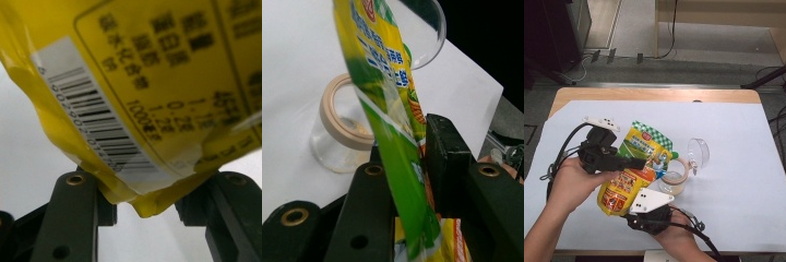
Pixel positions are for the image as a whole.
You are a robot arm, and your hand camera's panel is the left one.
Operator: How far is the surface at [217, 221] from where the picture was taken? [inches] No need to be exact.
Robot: 3 in.
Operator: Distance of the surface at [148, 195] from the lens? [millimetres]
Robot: 73 mm.
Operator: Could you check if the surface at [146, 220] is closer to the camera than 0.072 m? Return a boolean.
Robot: False
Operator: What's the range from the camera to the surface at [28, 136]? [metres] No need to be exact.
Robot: 0.21 m.
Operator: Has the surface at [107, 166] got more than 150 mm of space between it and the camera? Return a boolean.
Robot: False
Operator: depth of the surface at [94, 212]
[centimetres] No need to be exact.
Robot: 6 cm.
